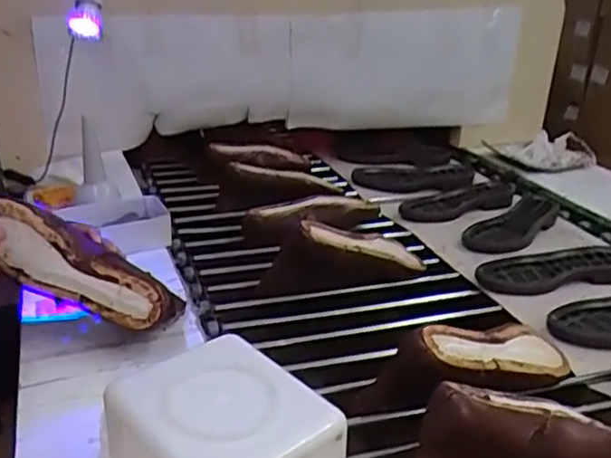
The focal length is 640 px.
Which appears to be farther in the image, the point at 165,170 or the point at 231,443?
the point at 165,170

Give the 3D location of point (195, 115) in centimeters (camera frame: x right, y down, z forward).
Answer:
(-26.3, -27.0, 150.3)

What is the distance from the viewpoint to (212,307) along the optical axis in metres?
1.010

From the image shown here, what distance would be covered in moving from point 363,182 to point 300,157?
22.2cm

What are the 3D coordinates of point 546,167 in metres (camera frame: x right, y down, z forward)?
(0.609, -0.155, 1.652)

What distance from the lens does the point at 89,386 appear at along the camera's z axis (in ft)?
2.415

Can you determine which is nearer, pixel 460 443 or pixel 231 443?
pixel 231 443

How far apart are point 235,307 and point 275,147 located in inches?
30.23

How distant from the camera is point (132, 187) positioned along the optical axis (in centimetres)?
122.6

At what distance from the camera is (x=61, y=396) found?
28.28 inches

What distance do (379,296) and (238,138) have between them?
0.733 m

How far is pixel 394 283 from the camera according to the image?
1069mm

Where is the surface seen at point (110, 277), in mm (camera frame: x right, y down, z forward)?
(-233, 58, 751)

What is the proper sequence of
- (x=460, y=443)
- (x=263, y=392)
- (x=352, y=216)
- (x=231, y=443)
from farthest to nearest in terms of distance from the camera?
(x=352, y=216), (x=460, y=443), (x=263, y=392), (x=231, y=443)

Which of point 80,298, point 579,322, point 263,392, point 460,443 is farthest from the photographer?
point 579,322

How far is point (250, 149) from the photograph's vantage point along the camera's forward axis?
162.8cm

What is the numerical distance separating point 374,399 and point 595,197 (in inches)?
38.65

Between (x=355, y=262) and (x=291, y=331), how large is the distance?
0.166 metres

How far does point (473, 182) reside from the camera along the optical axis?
5.001 feet

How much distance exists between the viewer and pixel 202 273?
110.7 centimetres

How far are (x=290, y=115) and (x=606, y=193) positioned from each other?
772 millimetres

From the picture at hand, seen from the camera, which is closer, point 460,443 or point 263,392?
point 263,392

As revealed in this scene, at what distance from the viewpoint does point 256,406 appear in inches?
18.34
